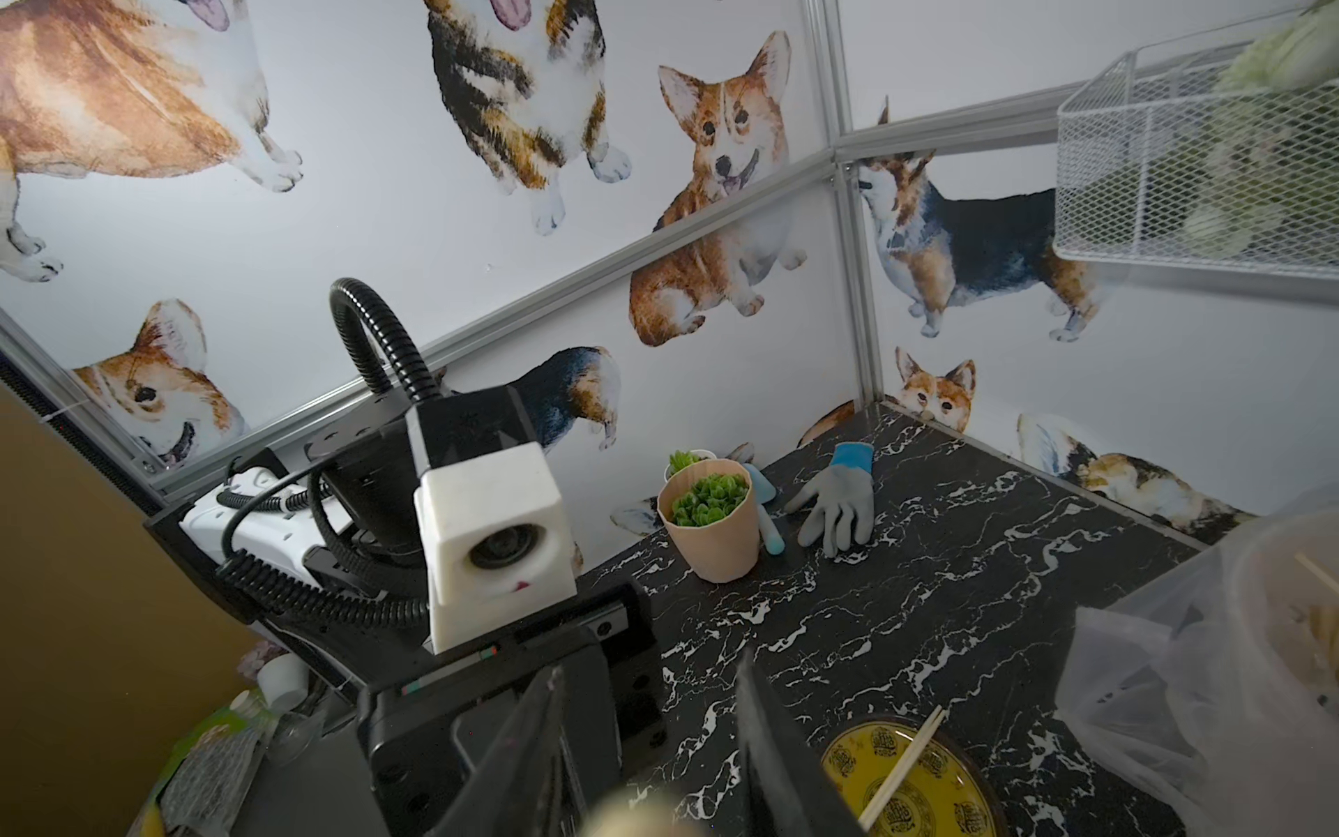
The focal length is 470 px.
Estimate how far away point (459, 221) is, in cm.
59.7
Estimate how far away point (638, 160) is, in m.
0.646
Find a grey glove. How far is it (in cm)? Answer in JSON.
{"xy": [844, 483], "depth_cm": 71.9}
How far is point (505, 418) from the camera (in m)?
0.122
